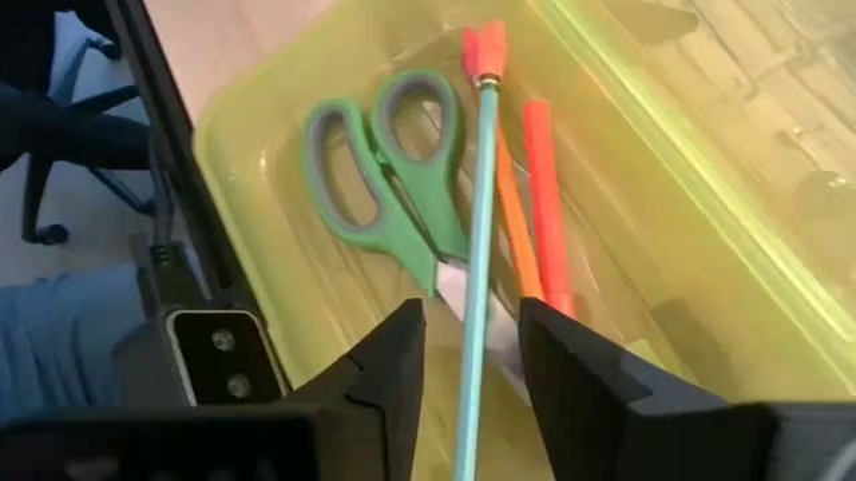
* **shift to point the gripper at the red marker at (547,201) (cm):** 3.1 to the right / 1.2 up
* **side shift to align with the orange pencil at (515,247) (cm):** 1.8 to the right
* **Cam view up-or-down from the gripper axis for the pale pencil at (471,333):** down
